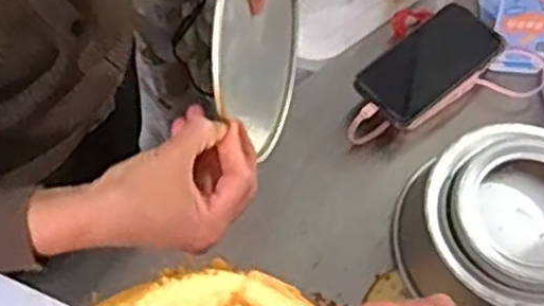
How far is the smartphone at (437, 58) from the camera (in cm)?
81.9
